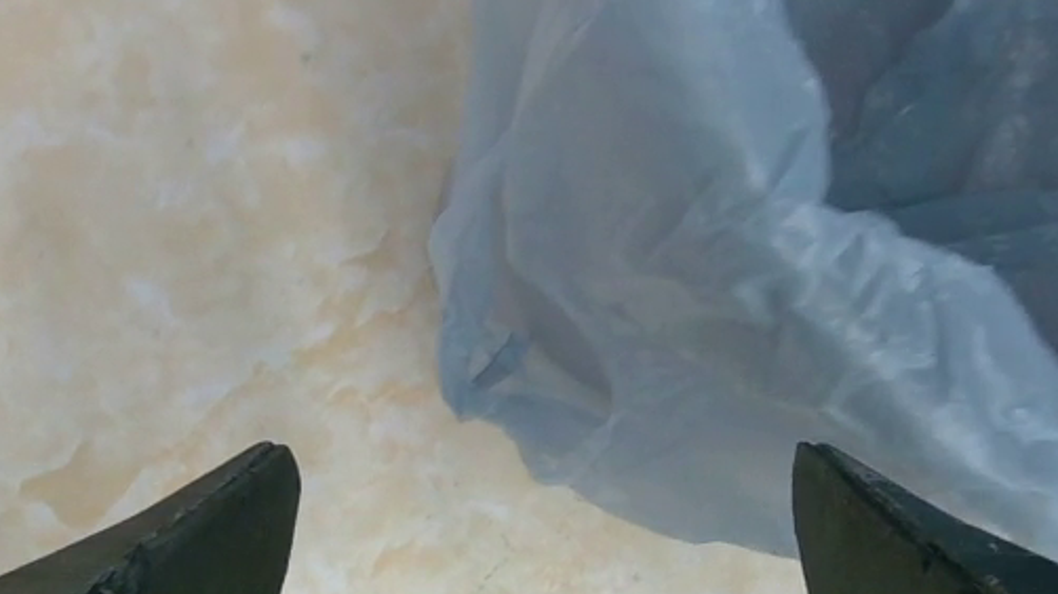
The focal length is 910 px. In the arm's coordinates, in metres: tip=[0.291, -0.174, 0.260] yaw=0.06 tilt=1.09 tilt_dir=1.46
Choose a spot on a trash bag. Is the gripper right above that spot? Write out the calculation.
Trash bag: pixel (932, 190)
Going straight down, the gripper lands at: (358, 504)
Offset right in the picture ≈ 0.211 m
Offset up in the picture ≈ 0.126 m
Picture right, in the arm's axes = (cos(yaw), sin(yaw)) = (cos(0.06), sin(0.06)) = (0.998, 0.060)
Picture up, in the arm's axes = (-sin(yaw), cos(yaw)) = (-0.060, 0.998)
Move = offset right × picture right + offset up × picture up = 0.211 × (0.998, 0.060) + 0.126 × (-0.060, 0.998) = (0.203, 0.138) m
Goal = tip + move = (0.291, -0.174) + (0.203, 0.138) = (0.494, -0.036) m
Length of the move = √(0.203² + 0.138²) = 0.245 m
Lined up (within 0.02 m)? 0.245 ≥ 0.02, so no
